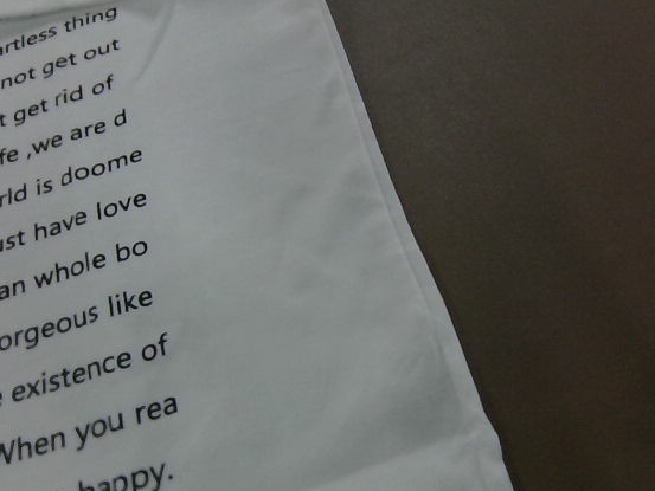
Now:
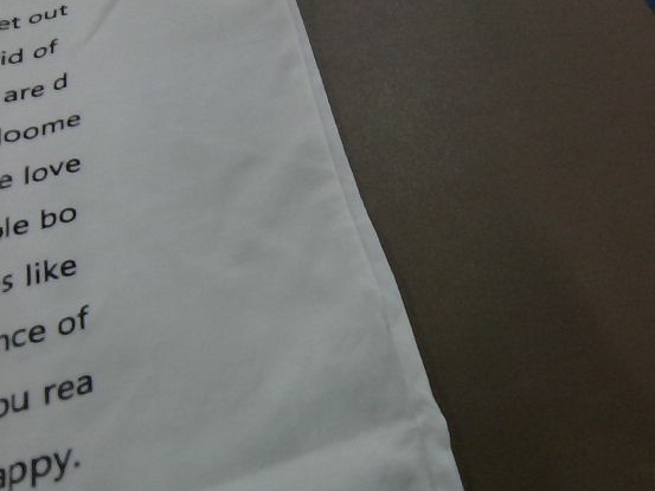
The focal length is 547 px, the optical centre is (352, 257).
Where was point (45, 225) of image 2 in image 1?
[120, 258]
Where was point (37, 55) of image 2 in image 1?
[95, 91]
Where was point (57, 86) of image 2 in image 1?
[117, 123]
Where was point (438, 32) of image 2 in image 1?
[476, 52]
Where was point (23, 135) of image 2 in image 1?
[91, 172]
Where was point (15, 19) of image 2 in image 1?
[72, 56]
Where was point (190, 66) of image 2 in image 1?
[239, 98]
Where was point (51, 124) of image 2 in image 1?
[116, 160]
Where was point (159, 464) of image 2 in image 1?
[242, 477]
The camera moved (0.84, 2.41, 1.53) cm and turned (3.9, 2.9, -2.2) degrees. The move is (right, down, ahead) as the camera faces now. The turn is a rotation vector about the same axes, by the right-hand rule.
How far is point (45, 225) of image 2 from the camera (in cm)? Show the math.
Same point in image 1: (120, 258)
Lens distortion: small
With the camera's turn undone = (120, 258) rotated by (-3.9, -2.9, 2.2) degrees = (86, 286)
Parallax in y = 286 - 225 = 61 px
Pixels from centre = 286 - 257 = 29 px
Depth = (focal length * move down - pixels from centre * move ahead) / parallax = (547 * 2.41 - 29 * 1.53) / 61 = (1318.27 - 44.37) / 61 = 1273.9 / 61 = 20.9 cm
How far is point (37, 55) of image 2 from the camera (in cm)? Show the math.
Same point in image 1: (95, 91)
Lens distortion: small
With the camera's turn undone = (95, 91) rotated by (-3.9, -2.9, 2.2) degrees = (72, 117)
Parallax in y = 117 - 55 = 62 px
Pixels from centre = 117 - 257 = -140 px
Depth = (focal length * move down - pixels from centre * move ahead) / parallax = (547 * 2.41 - (-140) * 1.53) / 62 = (1318.27 - (-214.2)) / 62 = 1532.47 / 62 = 24.7 cm
